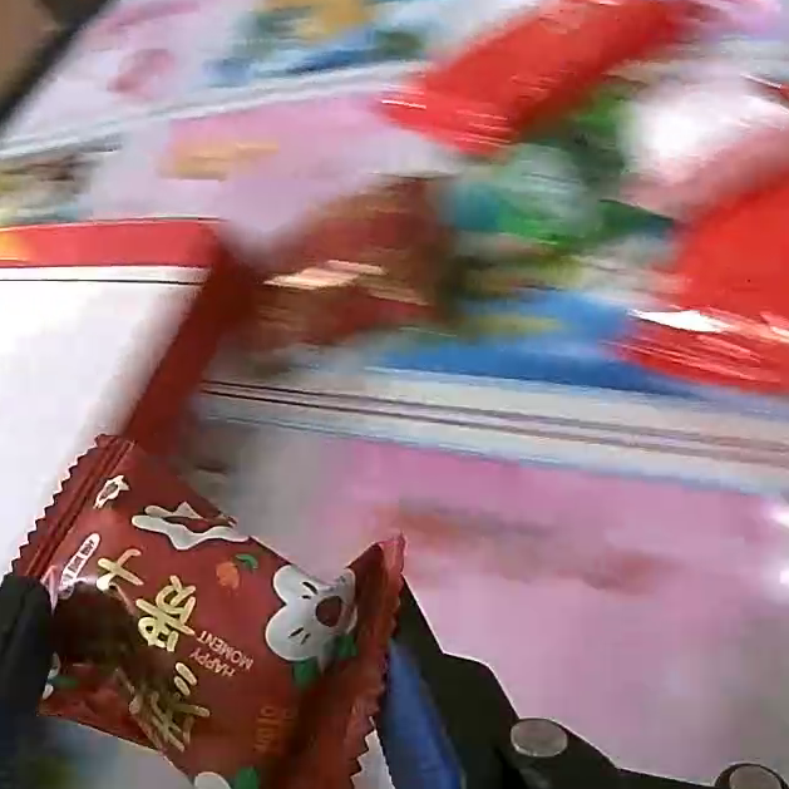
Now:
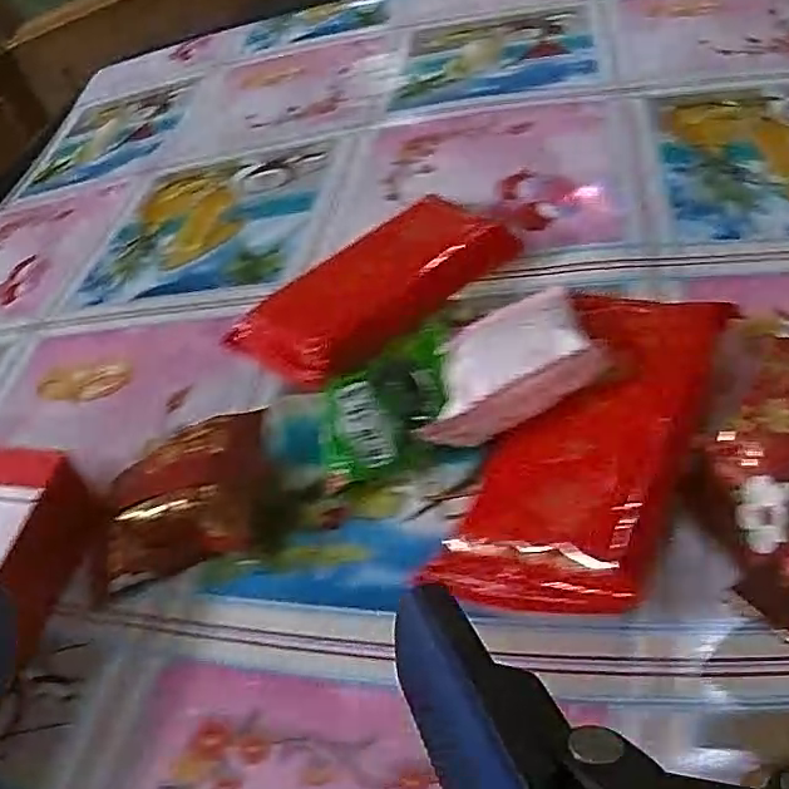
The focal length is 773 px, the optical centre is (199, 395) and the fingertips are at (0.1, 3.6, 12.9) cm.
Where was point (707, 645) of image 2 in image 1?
out of view
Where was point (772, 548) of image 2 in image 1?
out of view
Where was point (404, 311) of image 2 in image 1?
[582, 80]
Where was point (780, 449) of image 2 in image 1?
out of view
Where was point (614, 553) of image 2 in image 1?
out of view
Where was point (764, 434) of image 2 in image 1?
out of view
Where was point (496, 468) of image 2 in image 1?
[695, 240]
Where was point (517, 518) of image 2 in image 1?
[725, 292]
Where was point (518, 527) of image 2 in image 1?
[728, 301]
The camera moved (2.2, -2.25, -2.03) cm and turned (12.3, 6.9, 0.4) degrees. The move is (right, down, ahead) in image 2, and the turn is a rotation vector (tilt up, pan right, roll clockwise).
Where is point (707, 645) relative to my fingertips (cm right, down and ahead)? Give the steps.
In image 1: out of view, so can't triangulate
Depth ≈ 14.6 cm
Right of the camera ≈ 12.0 cm
Down from the camera ≈ 5.9 cm
From the fingertips = (right, down, depth) − fingertips = (12.0, 5.9, 14.6) − (0.1, 3.6, 12.9) = (11.9, 2.3, 1.7) cm
Would the fingertips close on that exact spot? no
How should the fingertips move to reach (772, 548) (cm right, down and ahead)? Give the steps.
In image 1: out of view, so can't triangulate
Depth ≈ 14.0 cm
Right of the camera ≈ 13.2 cm
Down from the camera ≈ 3.5 cm
From the fingertips = (right, down, depth) − fingertips = (13.2, 3.5, 14.0) − (0.1, 3.6, 12.9) = (13.1, -0.1, 1.1) cm
Would the fingertips close on that exact spot? no
